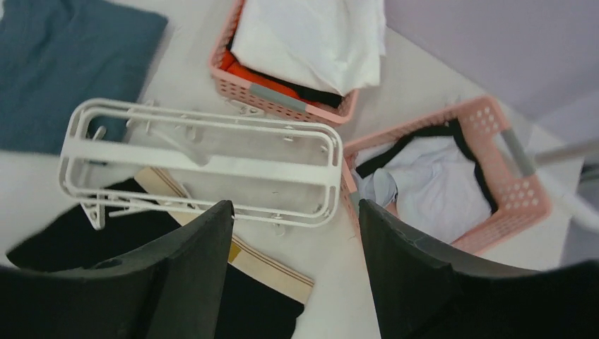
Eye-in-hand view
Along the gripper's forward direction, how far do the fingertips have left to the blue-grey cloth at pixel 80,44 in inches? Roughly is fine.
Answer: 13 inches.
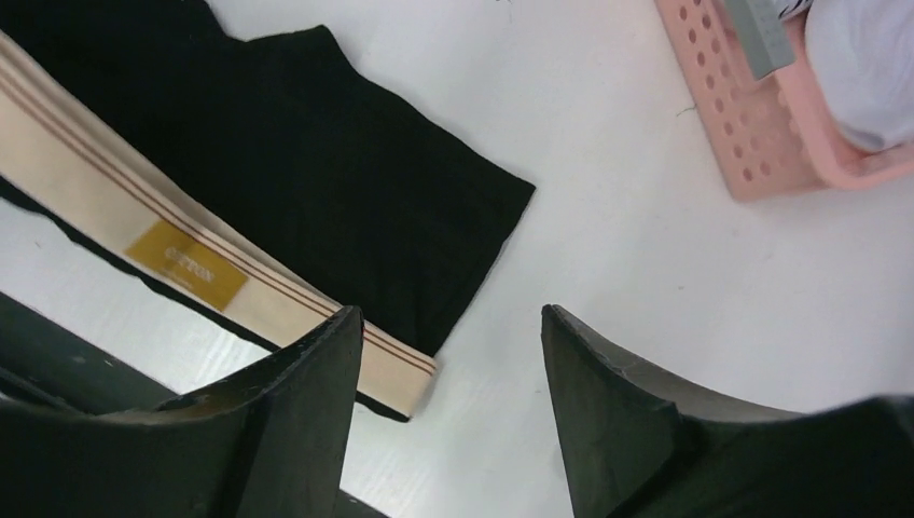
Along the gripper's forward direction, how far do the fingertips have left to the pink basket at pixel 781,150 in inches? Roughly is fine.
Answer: 4 inches.
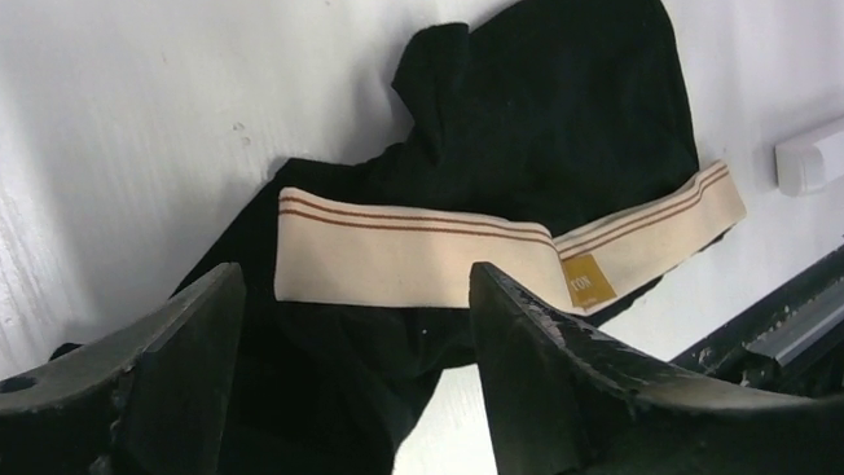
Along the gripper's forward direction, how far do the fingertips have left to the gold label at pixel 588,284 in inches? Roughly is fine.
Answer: 2 inches.
